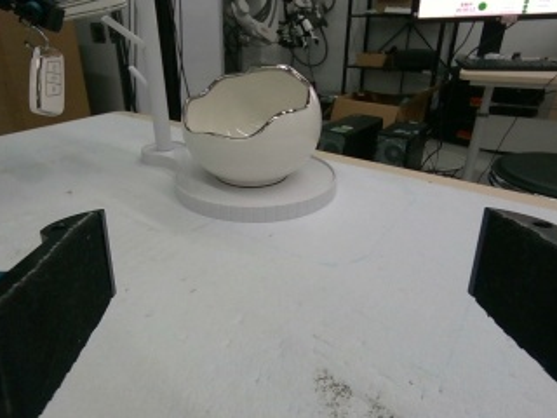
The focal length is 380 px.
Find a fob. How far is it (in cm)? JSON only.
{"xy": [46, 61], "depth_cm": 35.0}
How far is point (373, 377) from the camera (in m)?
0.19
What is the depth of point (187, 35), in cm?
244.9
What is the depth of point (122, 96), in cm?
241.8
